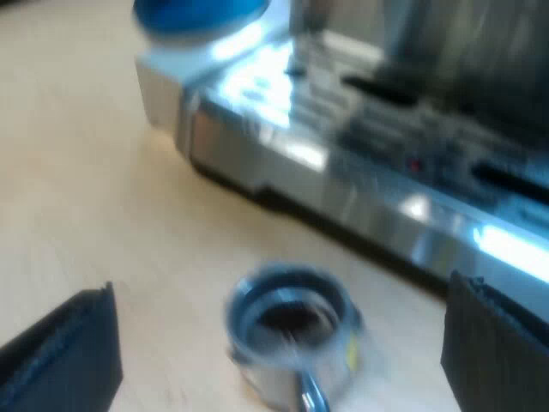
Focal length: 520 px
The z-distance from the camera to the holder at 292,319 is 27cm.
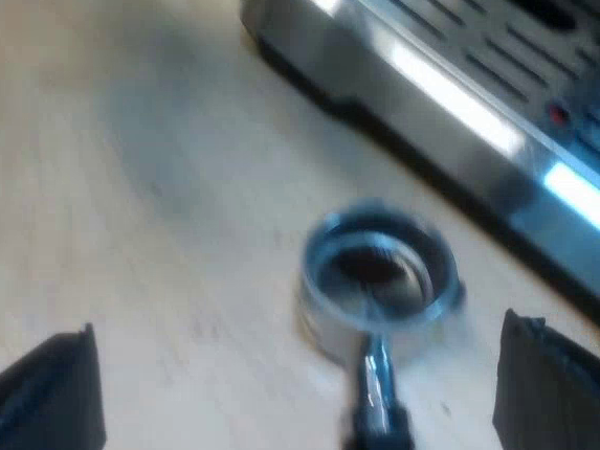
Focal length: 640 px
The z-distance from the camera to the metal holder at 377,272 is 27cm.
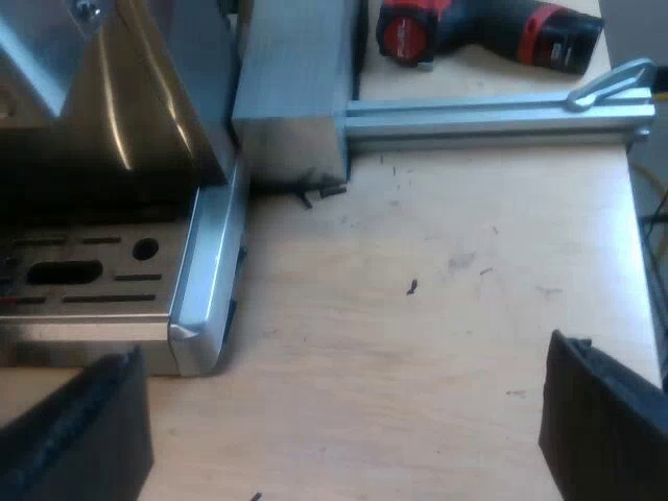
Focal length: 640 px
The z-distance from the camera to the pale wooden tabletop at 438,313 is 47cm.
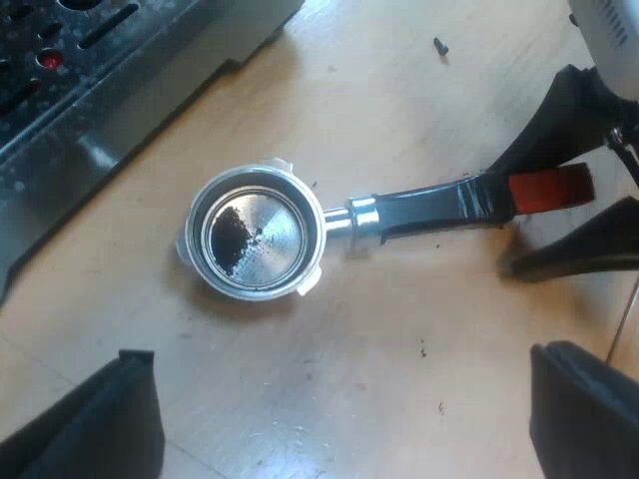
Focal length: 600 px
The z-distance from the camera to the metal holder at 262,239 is 28cm.
